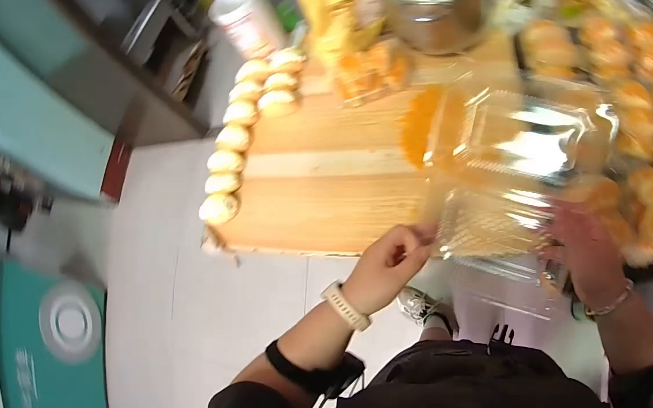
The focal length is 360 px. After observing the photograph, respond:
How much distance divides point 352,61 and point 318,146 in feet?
0.653

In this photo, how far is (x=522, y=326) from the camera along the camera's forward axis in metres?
1.113

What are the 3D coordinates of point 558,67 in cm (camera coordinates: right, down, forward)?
(45.0, -26.9, 54.9)

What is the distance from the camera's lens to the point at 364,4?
633mm

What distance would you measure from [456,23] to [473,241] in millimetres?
418

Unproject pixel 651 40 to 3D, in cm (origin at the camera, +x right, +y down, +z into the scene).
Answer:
(66.9, -33.9, 44.6)

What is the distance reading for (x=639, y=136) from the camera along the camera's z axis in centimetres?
45.5

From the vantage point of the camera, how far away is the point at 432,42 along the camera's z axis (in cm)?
66.0

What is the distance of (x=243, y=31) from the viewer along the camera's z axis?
2.604 ft

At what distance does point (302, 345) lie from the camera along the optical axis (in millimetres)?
373

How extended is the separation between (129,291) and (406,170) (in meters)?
1.744

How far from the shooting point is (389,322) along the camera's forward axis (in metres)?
1.278

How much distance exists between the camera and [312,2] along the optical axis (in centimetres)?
61.6

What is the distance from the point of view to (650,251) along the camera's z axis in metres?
0.412

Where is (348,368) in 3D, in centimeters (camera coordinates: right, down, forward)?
(1.8, 20.9, 41.7)
